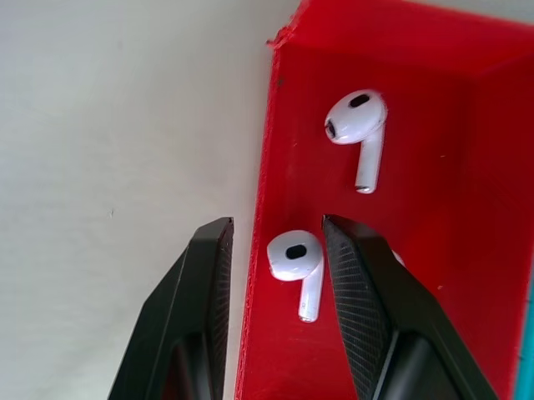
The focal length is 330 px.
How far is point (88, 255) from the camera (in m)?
0.126
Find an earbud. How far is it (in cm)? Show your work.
Position in the image: (295, 257)
Endpoints: (290, 231), (308, 321)
Size in the image = √((308 − 290)² + (321 − 231)²) = 92 px
Physical size ≈ 3.4 cm
Depth = focal length × physical size / size in the image = 330 × 3.4 / 92 = 12.2 cm
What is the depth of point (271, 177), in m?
0.124
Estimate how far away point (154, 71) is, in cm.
12.2
